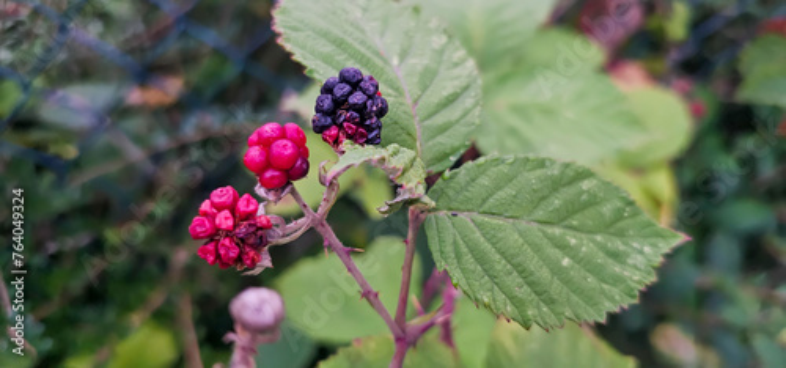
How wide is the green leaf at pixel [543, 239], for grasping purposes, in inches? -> 1.4
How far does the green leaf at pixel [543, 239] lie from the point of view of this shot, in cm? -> 17.1
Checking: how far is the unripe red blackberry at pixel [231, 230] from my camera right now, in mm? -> 143
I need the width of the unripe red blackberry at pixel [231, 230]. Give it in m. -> 0.015
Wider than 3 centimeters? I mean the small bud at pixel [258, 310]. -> No
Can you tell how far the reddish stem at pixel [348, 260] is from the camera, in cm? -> 15.9
